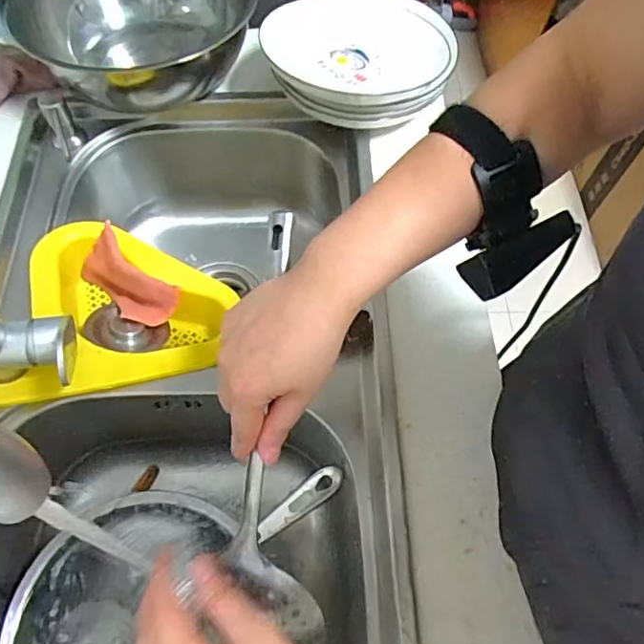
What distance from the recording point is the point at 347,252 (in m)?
0.319

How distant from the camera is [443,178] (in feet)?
1.034

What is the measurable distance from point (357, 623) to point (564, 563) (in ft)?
1.069

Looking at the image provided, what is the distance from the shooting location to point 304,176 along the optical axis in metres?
0.679

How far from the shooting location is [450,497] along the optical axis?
0.454 metres

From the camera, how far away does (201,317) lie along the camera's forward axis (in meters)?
0.589

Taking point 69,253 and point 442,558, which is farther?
point 69,253

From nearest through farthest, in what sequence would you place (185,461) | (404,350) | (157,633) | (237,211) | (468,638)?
(157,633) → (468,638) → (404,350) → (185,461) → (237,211)

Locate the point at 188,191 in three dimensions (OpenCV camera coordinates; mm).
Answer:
(-178, -174, 719)

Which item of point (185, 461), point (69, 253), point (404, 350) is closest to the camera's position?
point (404, 350)

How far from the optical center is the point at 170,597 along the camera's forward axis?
30.4cm

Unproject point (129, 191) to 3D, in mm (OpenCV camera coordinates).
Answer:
(-244, -165, 680)

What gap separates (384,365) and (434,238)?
0.191 metres

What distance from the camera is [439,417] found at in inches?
19.05

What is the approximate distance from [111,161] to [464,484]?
19.86 inches

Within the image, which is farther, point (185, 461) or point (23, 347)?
point (185, 461)

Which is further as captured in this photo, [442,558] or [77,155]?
[77,155]

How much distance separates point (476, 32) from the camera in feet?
6.513

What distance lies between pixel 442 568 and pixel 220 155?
51.3 cm

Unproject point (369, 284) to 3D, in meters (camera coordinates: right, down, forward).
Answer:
(0.027, -0.022, 0.322)

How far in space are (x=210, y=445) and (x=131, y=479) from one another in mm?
95

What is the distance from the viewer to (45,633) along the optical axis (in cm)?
49.0

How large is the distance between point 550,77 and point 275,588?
0.337 metres
